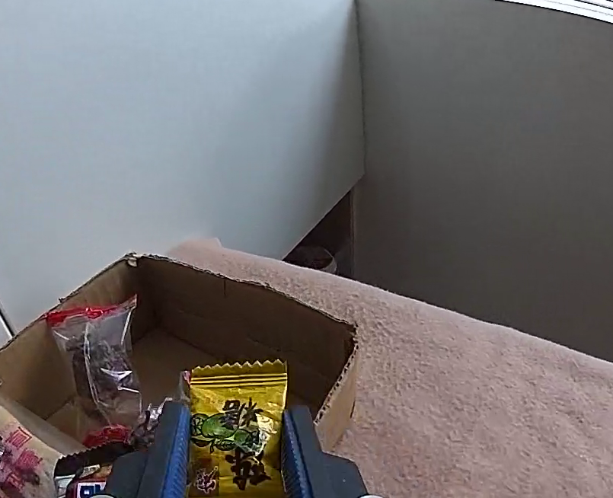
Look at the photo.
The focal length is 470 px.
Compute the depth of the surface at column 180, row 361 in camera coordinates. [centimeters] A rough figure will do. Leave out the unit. 29
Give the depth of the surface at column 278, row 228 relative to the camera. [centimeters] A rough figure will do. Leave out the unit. 59
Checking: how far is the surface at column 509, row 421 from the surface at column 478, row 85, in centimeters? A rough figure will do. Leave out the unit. 54
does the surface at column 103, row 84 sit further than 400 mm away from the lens Nope.
